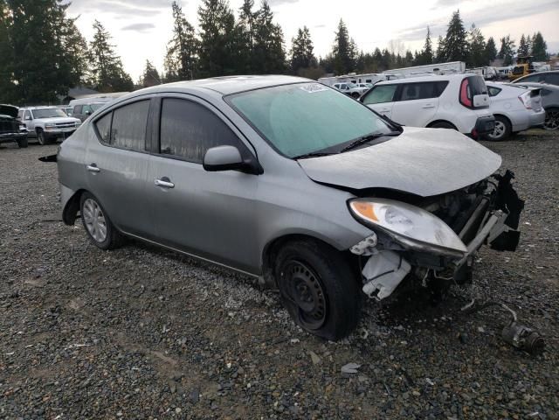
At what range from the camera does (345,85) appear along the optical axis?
44.8 m

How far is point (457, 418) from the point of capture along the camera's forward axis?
2.30m

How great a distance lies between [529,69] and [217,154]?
5367 centimetres

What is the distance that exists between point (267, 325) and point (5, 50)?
5111 cm

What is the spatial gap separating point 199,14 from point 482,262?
64745mm

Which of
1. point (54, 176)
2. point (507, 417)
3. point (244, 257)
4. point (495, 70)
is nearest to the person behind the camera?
point (507, 417)

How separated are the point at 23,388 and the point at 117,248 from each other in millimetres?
2271

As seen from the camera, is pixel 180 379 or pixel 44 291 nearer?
pixel 180 379

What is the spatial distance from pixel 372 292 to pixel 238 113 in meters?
1.62

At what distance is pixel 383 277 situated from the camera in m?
2.55

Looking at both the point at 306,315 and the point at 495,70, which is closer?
the point at 306,315

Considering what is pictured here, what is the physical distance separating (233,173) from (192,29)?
6808 centimetres

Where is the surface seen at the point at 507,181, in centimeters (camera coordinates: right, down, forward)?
(170, -21, 328)

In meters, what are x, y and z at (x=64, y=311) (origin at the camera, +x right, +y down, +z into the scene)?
(-1.84, 0.86, 3.76)

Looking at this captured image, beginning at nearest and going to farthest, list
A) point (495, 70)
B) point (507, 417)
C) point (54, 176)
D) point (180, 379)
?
1. point (507, 417)
2. point (180, 379)
3. point (54, 176)
4. point (495, 70)

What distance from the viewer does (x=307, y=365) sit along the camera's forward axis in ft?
9.25

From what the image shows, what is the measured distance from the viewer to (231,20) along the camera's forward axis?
6103 centimetres

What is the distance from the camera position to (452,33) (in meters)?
78.1

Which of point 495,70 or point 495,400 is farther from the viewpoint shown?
point 495,70

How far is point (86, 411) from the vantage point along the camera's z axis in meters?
2.57

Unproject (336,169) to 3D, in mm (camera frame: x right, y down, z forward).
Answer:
(363, -258, 2789)

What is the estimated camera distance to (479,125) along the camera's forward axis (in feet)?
27.9

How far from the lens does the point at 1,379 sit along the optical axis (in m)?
2.93
